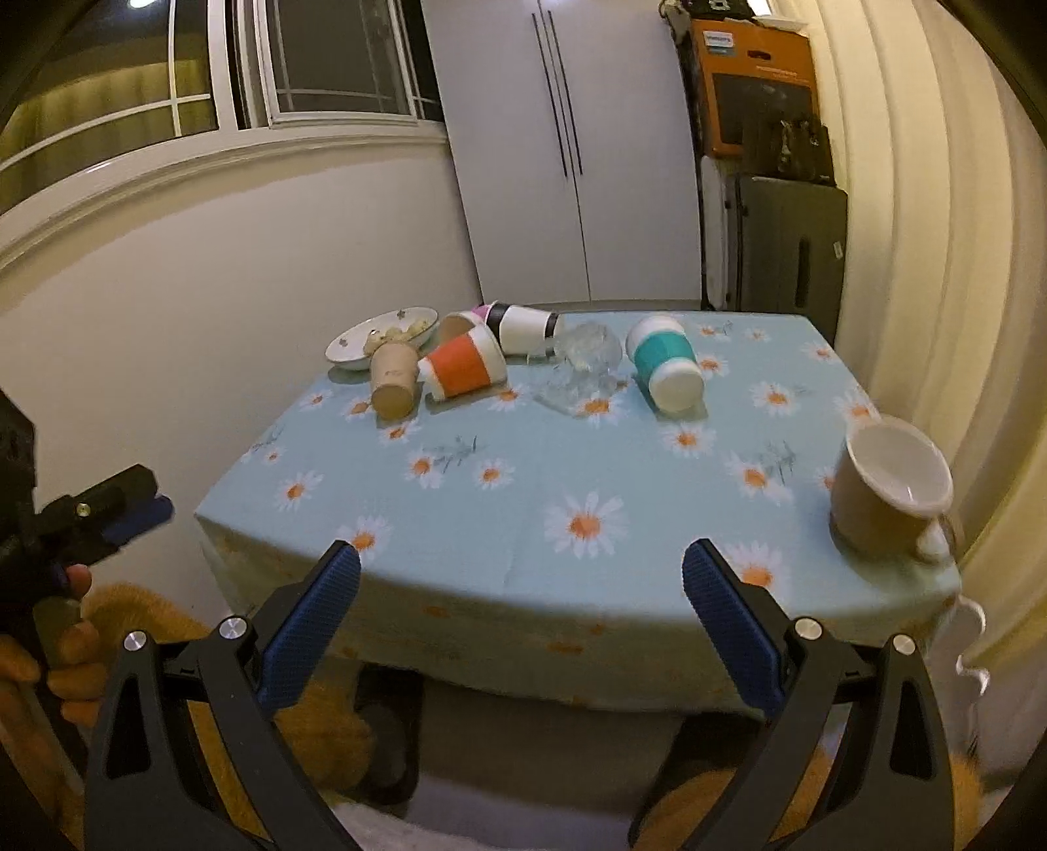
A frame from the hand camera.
The longest measurement of the orange-sleeved cup at pixel x=470, y=361 is around 10 centimetres.
The breadth of the orange-sleeved cup at pixel x=470, y=361 is about 7 centimetres.
In this photo, of the teal-sleeved cup at pixel x=659, y=349 and the brown paper cup at pixel x=394, y=364, the more distant one is the brown paper cup.
The camera is separated from the orange-sleeved cup at pixel x=470, y=361 by 45 centimetres.
